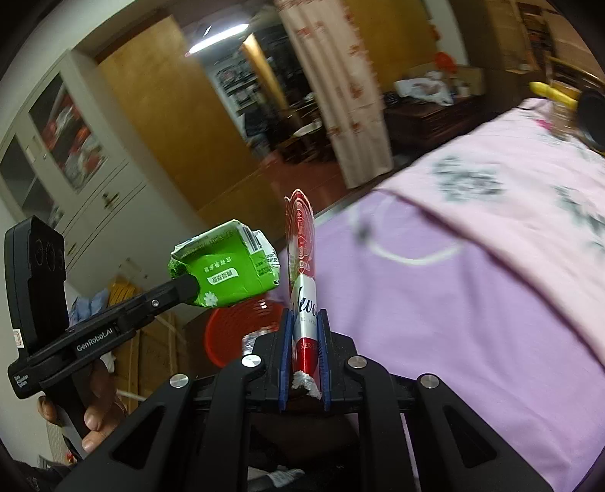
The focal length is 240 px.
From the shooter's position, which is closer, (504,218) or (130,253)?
(504,218)

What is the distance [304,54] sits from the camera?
122.6 cm

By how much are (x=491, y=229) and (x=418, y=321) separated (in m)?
0.127

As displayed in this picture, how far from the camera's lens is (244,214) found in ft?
5.338

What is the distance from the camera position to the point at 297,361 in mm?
90

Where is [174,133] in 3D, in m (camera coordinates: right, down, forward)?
(-0.762, -0.680, 1.138)

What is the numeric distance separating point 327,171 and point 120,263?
213.2 centimetres

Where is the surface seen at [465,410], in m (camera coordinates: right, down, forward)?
(0.047, 0.046, 0.043)

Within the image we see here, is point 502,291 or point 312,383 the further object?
point 502,291

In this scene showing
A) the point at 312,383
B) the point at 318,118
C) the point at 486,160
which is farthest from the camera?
the point at 318,118

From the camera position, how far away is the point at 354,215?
28.8 centimetres

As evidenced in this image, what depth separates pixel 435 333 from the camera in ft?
0.519

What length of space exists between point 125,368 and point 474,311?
1.087m

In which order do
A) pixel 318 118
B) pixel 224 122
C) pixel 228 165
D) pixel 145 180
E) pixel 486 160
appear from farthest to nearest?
pixel 318 118 > pixel 228 165 > pixel 224 122 > pixel 145 180 > pixel 486 160

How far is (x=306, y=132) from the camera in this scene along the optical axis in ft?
9.504

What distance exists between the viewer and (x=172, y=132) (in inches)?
44.46

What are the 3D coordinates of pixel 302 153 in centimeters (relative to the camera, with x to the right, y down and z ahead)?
(0.1, -132.0, 318.9)

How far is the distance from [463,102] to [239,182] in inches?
74.98

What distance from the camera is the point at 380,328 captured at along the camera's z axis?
0.181 meters

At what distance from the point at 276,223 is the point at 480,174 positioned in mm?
1591

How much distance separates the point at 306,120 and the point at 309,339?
11.300 feet

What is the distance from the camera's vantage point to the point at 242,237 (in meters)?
0.170

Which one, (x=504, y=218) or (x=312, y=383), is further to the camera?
(x=504, y=218)
